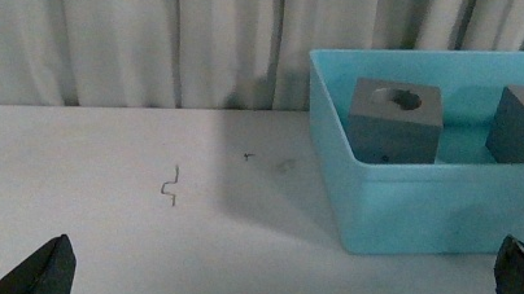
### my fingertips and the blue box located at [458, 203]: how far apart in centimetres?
36.9 cm

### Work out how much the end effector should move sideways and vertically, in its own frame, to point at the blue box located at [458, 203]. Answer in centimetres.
right: 18.1 cm, down: 19.2 cm

